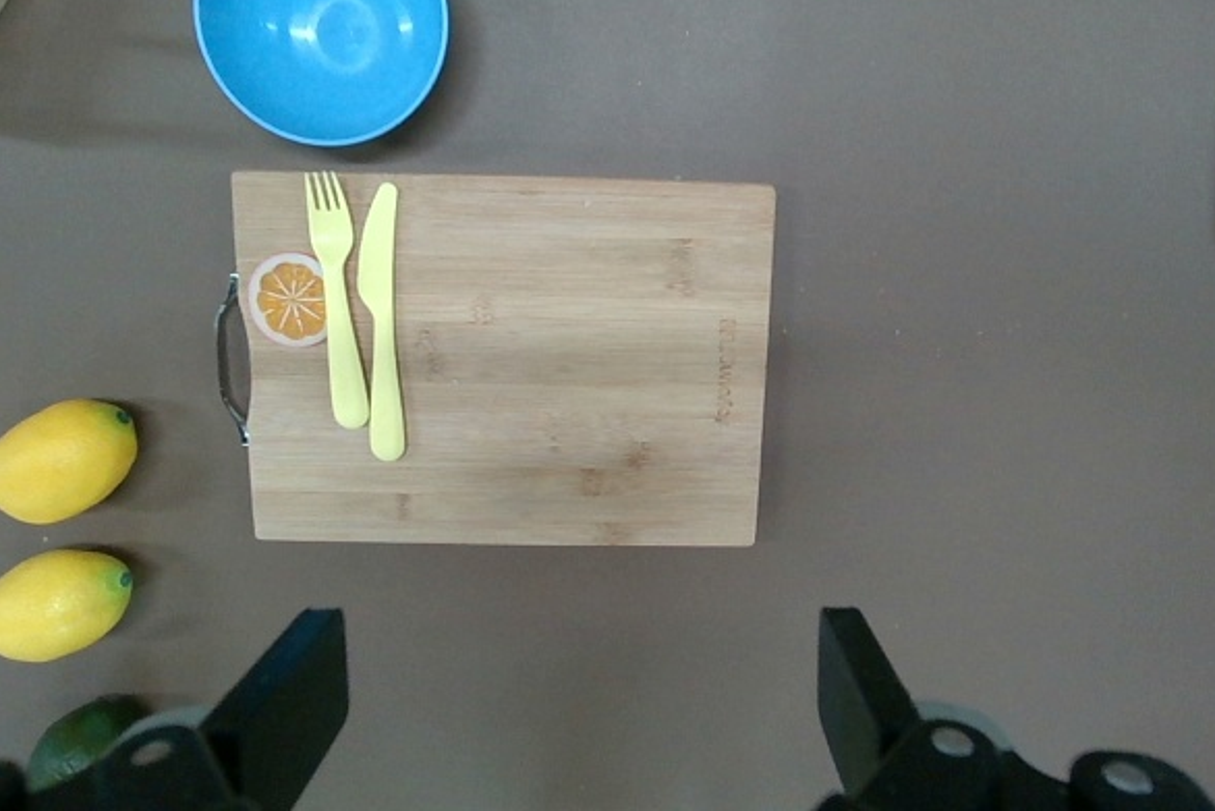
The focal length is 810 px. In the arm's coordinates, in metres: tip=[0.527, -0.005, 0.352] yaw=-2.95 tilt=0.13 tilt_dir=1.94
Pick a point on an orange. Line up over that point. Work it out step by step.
Orange: pixel (285, 283)
Spot straight below the gripper: (605, 305)
Offset right in the picture ≈ -0.194 m
Offset up in the picture ≈ 0.019 m
Picture right, in the arm's axes = (cos(yaw), sin(yaw)) = (cos(-2.95), sin(-2.95)) = (-0.982, -0.190)
Picture up, in the arm's axes = (-sin(yaw), cos(yaw)) = (0.190, -0.982)
Move = offset right × picture right + offset up × picture up = -0.194 × (-0.982, -0.190) + 0.019 × (0.190, -0.982) = (0.194, 0.018) m
Goal = tip + move = (0.527, -0.005) + (0.194, 0.018) = (0.721, 0.013) m
Distance to move = √(0.194² + 0.018²) = 0.195 m
Already lined up (within 0.02 m)? 0.195 ≥ 0.02, so no
